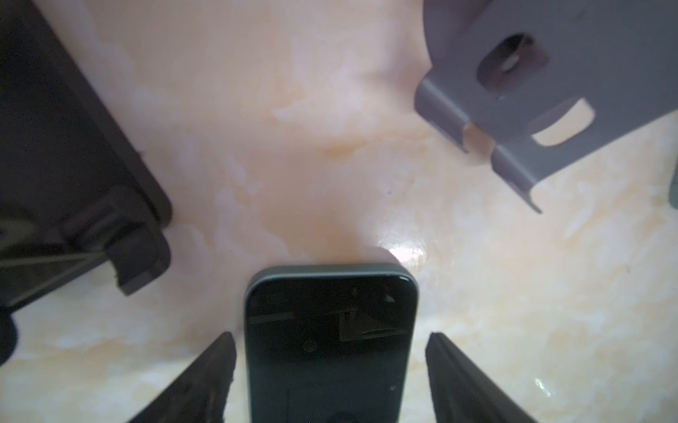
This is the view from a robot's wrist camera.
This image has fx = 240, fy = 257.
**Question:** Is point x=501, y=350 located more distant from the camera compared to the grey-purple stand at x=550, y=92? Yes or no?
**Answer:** Yes

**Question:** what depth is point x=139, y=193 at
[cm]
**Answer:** The depth is 7.8 centimeters.

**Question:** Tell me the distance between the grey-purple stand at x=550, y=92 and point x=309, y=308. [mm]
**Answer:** Somewhere around 100 millimeters.

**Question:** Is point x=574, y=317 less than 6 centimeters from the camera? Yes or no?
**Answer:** No

